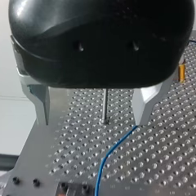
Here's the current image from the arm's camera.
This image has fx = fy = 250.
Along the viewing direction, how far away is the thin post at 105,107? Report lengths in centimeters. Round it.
45 centimeters

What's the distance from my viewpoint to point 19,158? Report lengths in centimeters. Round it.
39 centimeters

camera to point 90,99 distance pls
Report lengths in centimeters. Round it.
53 centimeters

